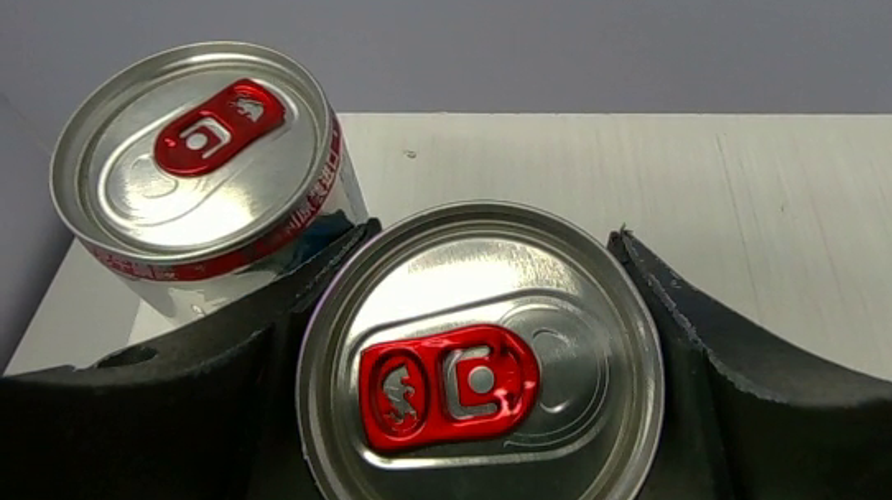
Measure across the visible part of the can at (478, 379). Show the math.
Actual size ≈ 4.9 cm
Endpoints: (298, 379), (662, 379)
Size in the image = 662 - 298 = 364 px
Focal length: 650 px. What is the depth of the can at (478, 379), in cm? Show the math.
Depth = focal length * actual size / size in the image = 650 * 4.9 / 364 = 8.8 cm
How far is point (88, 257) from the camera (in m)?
0.623
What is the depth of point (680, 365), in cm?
8.0
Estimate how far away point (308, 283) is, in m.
0.106
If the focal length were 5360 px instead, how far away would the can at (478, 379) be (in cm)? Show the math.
Depth = focal length * actual size / size in the image = 5360 * 4.9 / 364 = 72.2 cm
